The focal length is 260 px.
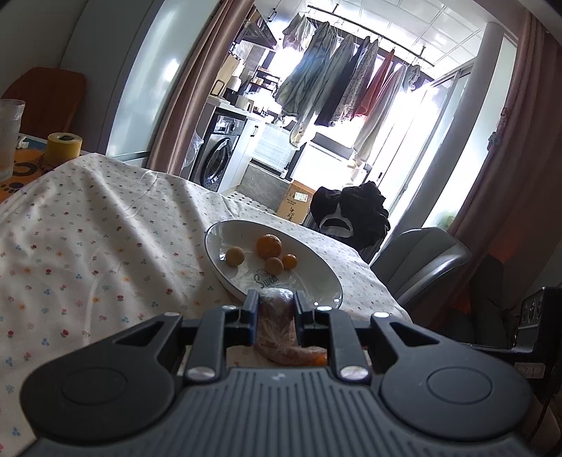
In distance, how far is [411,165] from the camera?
5.067 ft

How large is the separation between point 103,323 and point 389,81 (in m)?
2.418

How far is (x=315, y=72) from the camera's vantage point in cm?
188.1

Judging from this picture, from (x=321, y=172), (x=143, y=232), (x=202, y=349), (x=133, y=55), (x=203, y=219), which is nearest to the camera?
(x=202, y=349)

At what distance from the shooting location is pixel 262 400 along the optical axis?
0.050m

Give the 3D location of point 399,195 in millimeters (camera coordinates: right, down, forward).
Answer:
(803, -253, 1566)

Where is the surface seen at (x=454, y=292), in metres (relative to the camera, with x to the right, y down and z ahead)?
(0.990, 0.322, 1.179)

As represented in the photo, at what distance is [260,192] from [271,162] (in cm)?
37.2

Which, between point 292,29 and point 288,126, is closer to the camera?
point 292,29

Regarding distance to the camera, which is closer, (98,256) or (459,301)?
(98,256)

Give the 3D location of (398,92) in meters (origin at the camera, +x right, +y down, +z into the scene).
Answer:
(1.056, -1.224, 1.833)

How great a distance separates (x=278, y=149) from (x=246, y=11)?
6.223ft

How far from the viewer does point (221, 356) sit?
0.067 meters

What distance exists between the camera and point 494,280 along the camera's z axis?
43.50 inches

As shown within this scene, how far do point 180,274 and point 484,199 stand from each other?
4.178ft

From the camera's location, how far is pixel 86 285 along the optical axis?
8.09 inches

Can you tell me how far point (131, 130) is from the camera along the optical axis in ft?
2.949

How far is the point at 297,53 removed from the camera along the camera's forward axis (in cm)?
194.0

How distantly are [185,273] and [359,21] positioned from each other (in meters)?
2.688

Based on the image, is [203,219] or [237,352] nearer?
[237,352]

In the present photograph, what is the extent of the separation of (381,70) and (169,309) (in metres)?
2.406

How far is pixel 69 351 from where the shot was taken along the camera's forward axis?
0.466 feet

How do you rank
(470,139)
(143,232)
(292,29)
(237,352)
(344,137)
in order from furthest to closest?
(344,137) → (292,29) → (470,139) → (143,232) → (237,352)
